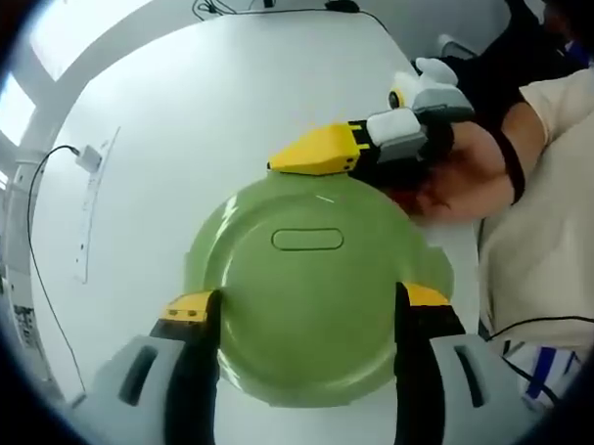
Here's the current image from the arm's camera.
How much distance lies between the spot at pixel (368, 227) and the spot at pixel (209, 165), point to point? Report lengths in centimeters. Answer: About 19.2 cm apart.
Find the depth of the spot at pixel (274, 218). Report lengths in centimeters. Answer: Roughly 12.2 cm.
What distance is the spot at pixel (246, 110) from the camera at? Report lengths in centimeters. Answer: Around 23.9 cm.
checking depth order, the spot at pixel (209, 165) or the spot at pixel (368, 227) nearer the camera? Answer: The spot at pixel (368, 227), I think.
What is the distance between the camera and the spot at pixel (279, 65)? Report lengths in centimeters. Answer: 26.1 cm.
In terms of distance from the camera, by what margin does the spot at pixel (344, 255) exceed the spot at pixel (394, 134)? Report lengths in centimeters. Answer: Estimated 2.1 cm.
